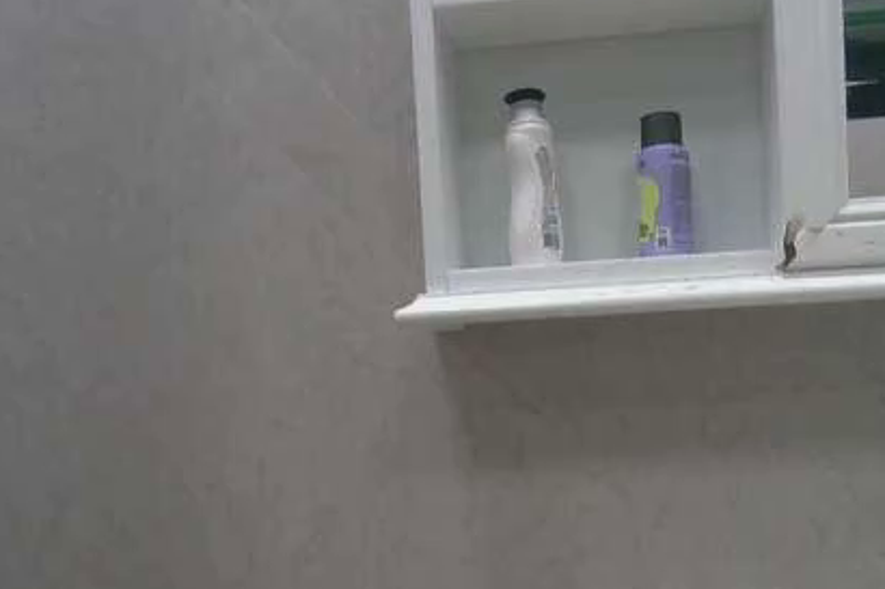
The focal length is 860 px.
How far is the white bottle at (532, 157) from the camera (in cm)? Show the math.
Physical size ≈ 11.6 cm
Endpoints: (529, 87), (537, 264)
Size in the image = √((537 − 529)² + (264 − 87)²) = 177 px
Distance = focal length × physical size ÷ size in the image = 860 × 11.6 ÷ 177 = 56.4 cm
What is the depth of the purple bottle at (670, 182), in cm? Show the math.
Physical size ≈ 3.4 cm
Endpoints: (638, 183), (692, 182)
Size in the image = √((692 − 638)² + (183 − 182)²) = 54 px
Distance = focal length × physical size ÷ size in the image = 860 × 3.4 ÷ 54 = 54.1 cm
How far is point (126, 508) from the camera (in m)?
0.66
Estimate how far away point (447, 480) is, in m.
0.63
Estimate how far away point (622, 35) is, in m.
0.58
